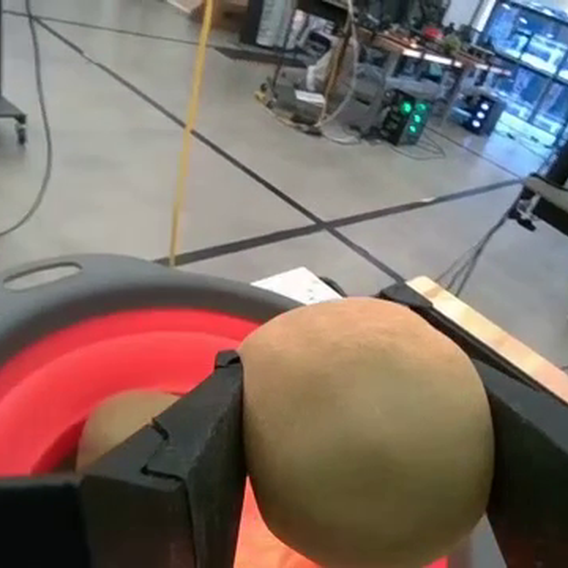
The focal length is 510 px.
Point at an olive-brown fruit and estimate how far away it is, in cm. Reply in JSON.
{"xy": [365, 425], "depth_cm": 7.3}
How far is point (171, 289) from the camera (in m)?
0.245
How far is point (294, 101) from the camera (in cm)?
448.0
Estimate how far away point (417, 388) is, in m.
0.076
